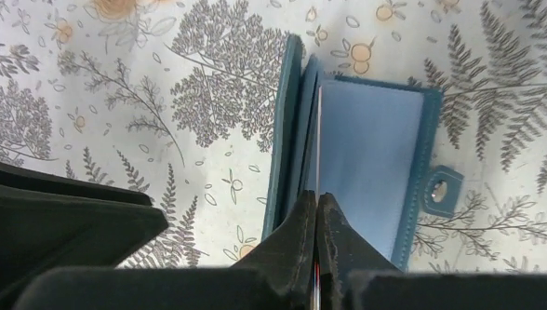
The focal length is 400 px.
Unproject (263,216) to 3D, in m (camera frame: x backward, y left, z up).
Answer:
(-0.239, 0.005, -0.036)

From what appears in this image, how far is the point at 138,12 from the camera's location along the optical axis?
27.6 centimetres

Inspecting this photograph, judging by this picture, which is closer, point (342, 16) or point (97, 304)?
point (97, 304)

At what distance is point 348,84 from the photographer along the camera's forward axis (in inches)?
7.82

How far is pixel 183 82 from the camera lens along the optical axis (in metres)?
0.262

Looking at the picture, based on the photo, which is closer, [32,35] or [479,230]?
[479,230]

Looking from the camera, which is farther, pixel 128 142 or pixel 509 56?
pixel 128 142

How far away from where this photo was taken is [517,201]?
181mm

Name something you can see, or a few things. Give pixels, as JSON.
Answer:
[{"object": "credit card", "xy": [319, 135]}]

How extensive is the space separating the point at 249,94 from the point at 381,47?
0.081 m

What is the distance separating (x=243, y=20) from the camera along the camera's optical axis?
243 millimetres

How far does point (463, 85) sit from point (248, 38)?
0.410 feet

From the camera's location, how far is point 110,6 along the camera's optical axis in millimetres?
286

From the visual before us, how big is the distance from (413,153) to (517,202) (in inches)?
2.17

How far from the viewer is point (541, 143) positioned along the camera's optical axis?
0.176 metres

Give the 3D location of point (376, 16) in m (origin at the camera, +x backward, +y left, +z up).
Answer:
(-0.210, -0.055, 0.074)

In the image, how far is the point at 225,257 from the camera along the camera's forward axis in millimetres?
249
